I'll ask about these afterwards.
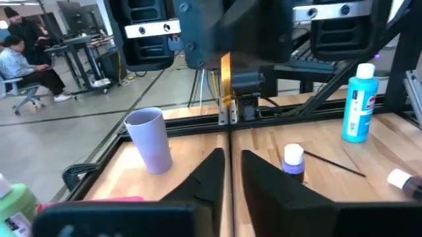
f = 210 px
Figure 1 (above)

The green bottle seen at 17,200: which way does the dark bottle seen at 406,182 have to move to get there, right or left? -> Left.
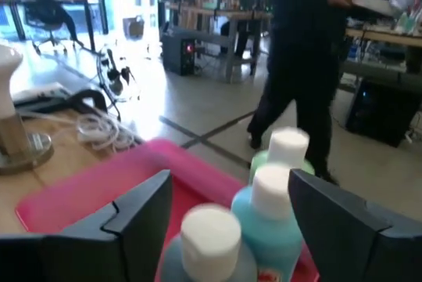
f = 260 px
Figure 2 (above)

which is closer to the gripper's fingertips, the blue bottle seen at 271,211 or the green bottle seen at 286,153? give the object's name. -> The blue bottle.
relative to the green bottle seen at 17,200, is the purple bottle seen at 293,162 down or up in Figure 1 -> Up.
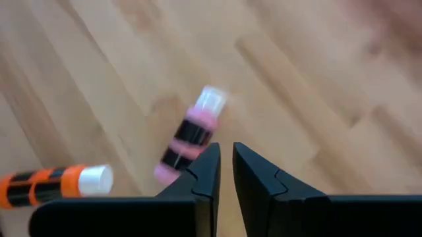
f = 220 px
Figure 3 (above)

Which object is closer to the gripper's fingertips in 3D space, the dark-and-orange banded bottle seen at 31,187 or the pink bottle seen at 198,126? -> The pink bottle.
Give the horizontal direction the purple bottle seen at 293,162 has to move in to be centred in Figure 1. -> Left.
